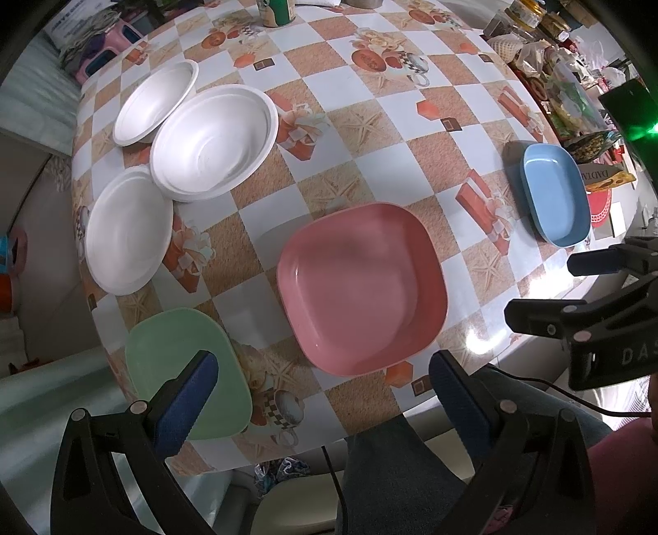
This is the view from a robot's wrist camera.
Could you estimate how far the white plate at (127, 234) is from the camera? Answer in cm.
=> 23.0 centimeters
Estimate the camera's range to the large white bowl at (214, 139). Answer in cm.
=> 24.0 centimeters
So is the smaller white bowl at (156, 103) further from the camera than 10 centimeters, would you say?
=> yes
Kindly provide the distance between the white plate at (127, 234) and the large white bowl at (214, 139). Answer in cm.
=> 15.2 centimeters
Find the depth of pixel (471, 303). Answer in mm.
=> 243 millimeters
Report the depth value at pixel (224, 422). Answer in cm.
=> 22.9 centimeters
